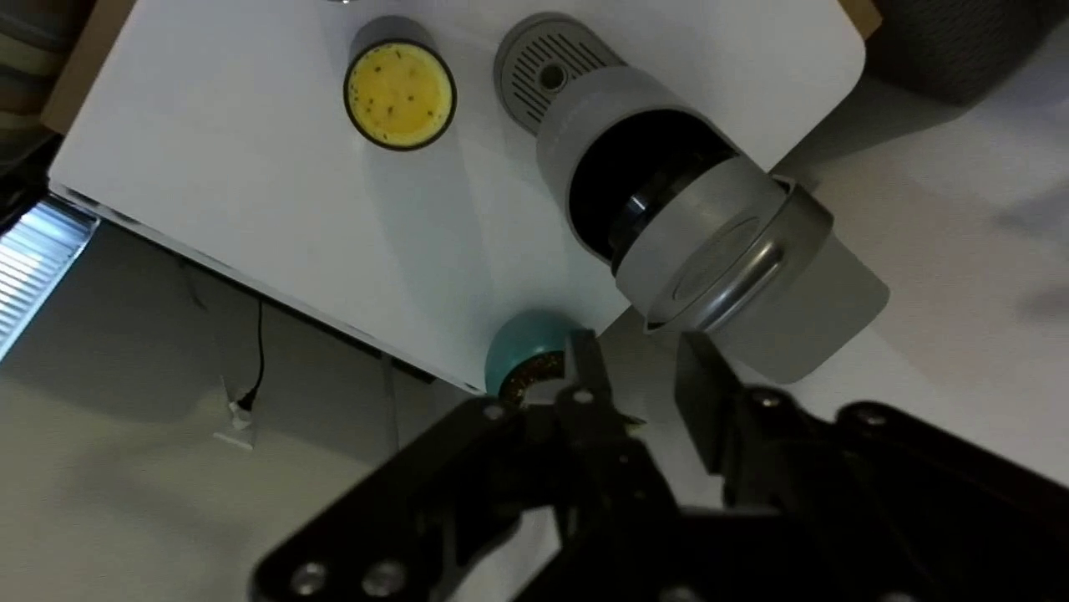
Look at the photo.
Operator: how wide would u say the dark-cupped yellow candle is
Answer in inches. Just the number.
Robot: 3.4
Operator: Camera-to-dark-cupped yellow candle range? Answer in inches. Just the number.
Robot: 19.7
